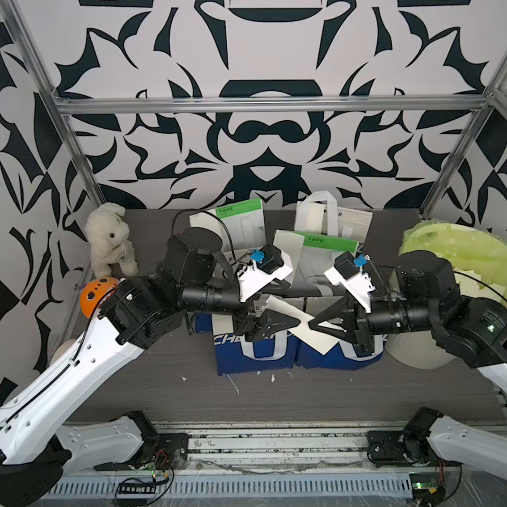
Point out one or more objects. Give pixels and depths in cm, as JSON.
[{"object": "white plush rabbit toy", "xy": [108, 232], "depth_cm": 92.9}, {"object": "aluminium frame", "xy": [480, 102], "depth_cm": 95.9}, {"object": "white blue back right bag", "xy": [317, 212], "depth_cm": 89.4}]
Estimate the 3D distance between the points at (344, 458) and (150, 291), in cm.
60.4
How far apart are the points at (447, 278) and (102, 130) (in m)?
1.012
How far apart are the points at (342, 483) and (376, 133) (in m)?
0.939
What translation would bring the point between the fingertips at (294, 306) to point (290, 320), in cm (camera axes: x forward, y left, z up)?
-4.6, 1.1, -1.4
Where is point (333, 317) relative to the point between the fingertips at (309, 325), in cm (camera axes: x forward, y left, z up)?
-3.5, -3.4, 2.0
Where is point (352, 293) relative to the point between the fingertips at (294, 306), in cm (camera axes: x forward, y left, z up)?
-5.2, -8.2, 2.8
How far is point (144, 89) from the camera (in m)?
0.944
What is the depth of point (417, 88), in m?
0.957
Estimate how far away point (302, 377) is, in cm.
86.1
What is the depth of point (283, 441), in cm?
76.7
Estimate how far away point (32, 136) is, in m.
0.894
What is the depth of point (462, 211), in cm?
108.7
